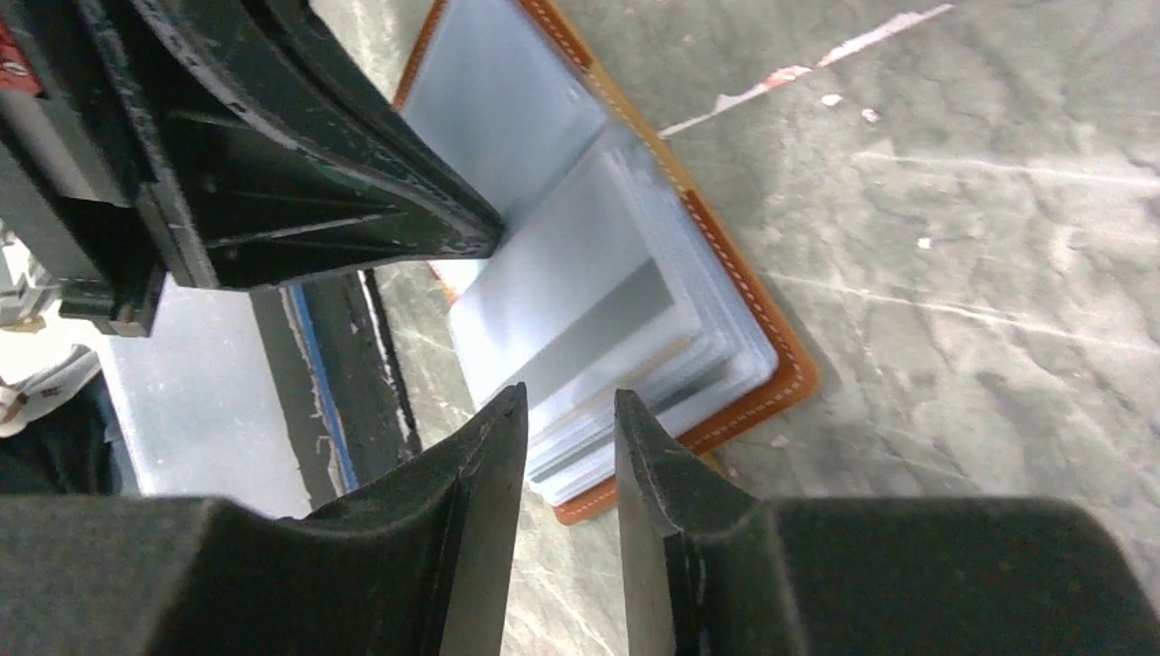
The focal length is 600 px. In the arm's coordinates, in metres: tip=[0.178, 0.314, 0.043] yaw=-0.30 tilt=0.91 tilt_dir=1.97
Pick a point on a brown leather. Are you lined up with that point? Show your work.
Brown leather: pixel (795, 381)
Going straight down, the gripper lands at: (601, 386)
Error right in the image ≈ 0.046 m
Error up in the image ≈ 0.007 m
Image right, in the arm's axes = (cos(yaw), sin(yaw)) = (cos(-0.30), sin(-0.30)) = (0.955, -0.296)
Image up, in the arm's axes = (-sin(yaw), cos(yaw)) = (0.296, 0.955)
Move = error right × image right + error up × image up = 0.046 × (0.955, -0.296) + 0.007 × (0.296, 0.955) = (0.046, -0.007) m
New position = tip + move = (0.178, 0.314) + (0.046, -0.007) = (0.224, 0.307) m
Distance to move = √(0.046² + (-0.007)²) = 0.047 m
Lined up (within 0.02 m)? 0.047 ≥ 0.02, so no
